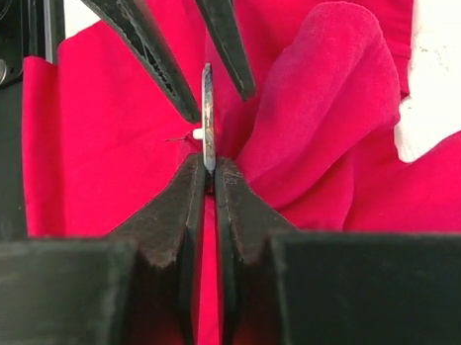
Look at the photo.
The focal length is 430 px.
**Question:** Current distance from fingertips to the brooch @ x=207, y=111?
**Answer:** 2.5 centimetres

